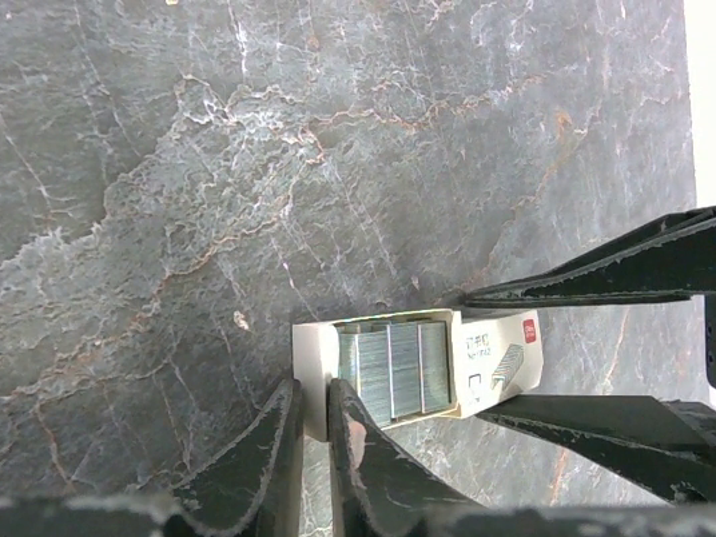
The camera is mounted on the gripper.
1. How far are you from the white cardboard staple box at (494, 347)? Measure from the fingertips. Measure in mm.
74
